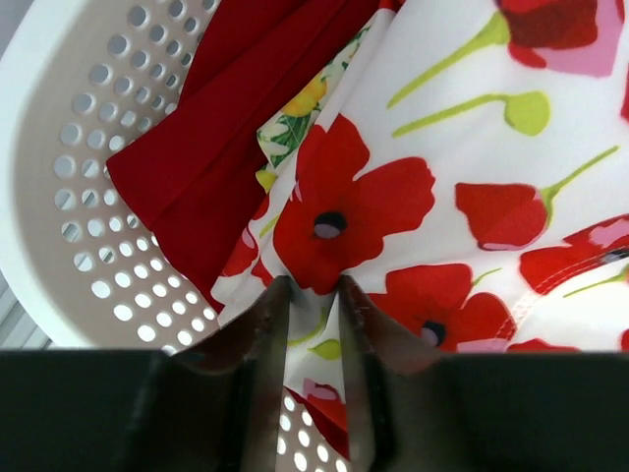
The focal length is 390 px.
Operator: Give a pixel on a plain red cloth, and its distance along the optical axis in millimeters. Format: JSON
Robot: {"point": [227, 109], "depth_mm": 152}
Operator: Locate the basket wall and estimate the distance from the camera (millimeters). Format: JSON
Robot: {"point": [59, 147], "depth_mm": 131}
